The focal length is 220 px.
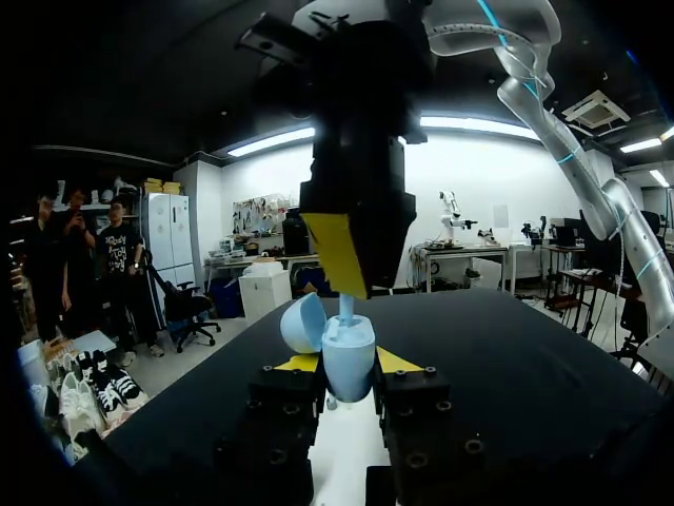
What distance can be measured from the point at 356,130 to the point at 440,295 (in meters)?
0.62

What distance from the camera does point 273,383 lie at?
0.239 ft

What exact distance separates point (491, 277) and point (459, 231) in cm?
76.6

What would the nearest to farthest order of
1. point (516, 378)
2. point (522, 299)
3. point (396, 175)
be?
point (396, 175) < point (516, 378) < point (522, 299)

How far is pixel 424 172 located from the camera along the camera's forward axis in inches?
112.61

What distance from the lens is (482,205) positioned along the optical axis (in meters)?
2.75

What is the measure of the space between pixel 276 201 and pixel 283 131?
109.6cm

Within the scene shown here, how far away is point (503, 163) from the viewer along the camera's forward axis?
8.634ft

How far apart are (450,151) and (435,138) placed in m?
0.29

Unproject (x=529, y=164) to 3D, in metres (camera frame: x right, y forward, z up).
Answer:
(2.942, 2.539, 1.674)

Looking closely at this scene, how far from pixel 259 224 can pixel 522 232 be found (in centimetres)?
391.6

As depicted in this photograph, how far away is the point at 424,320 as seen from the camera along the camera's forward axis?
45.0 centimetres

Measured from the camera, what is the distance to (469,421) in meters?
0.17

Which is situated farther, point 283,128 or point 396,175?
point 283,128

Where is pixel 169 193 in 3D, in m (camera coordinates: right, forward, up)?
(-2.774, 2.379, 1.091)

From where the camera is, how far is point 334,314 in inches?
21.44

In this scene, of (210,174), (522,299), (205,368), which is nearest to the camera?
(205,368)

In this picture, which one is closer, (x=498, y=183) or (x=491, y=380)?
(x=491, y=380)

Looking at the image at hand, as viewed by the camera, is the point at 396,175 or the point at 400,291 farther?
the point at 400,291

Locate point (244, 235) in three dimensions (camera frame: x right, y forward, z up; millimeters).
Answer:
(-1741, 3287, 485)

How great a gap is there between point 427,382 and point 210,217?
13.033 feet

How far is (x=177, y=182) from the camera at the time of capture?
8.371 ft

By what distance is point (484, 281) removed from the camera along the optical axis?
8.731 feet
